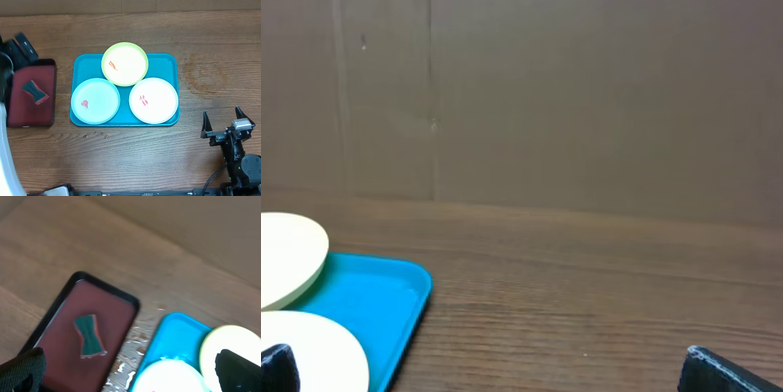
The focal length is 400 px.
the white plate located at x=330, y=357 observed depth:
0.32 metres
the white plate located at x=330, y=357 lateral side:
left
